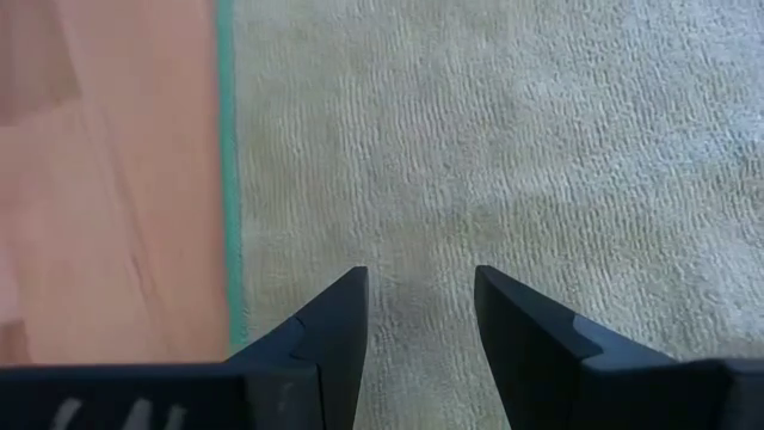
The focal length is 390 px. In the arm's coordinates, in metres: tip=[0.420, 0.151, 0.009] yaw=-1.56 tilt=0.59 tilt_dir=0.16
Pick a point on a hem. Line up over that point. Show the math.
Hem: at (226, 155)
Where the gripper would land: (423, 285)
Error right in the picture ≈ -0.069 m
Error up in the picture ≈ 0.045 m
Picture right, in the arm's axes = (cos(yaw), sin(yaw)) = (cos(-1.56), sin(-1.56)) = (0.011, -1.000)
Picture up, in the arm's axes = (-sin(yaw), cos(yaw)) = (1.000, 0.011)
Move = error right * picture right + error up * picture up = -0.069 * (0.011, -1.000) + 0.045 * (1.000, 0.011) = (0.044, 0.069) m
Target = tip + move = (0.420, 0.151) + (0.044, 0.069) = (0.464, 0.220) m
Length of the move = sqrt(0.044^2 + 0.069^2) = 0.082 m
Lined up already (within 0.02 m)? 0.082 >= 0.02, so no
